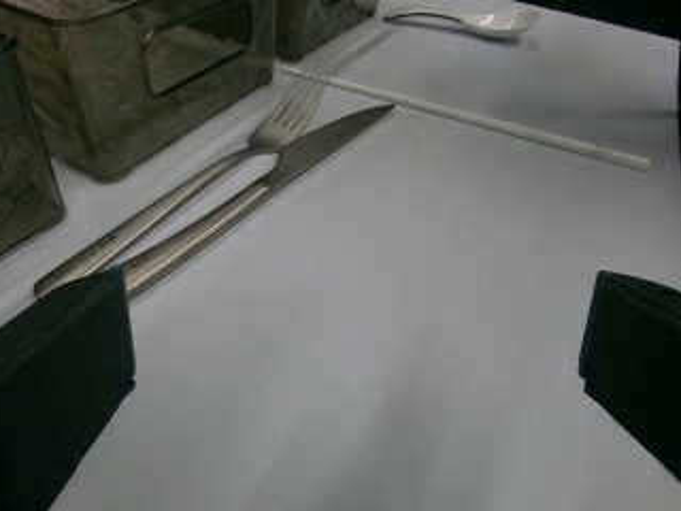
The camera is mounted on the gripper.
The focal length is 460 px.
<question>So how far away from us is the spot at 526,373 in this picture?</question>
<answer>18.1 cm.</answer>
<question>Give the depth of the spot at 11,220 relative to the camera.</question>
<answer>17.7 cm.</answer>
<question>In three-dimensional space, how far apart are the spot at 399,388 and the spot at 11,220?</question>
<answer>16.6 cm.</answer>
<question>What's the camera depth reading for the spot at 399,388?</question>
<answer>16.9 cm.</answer>
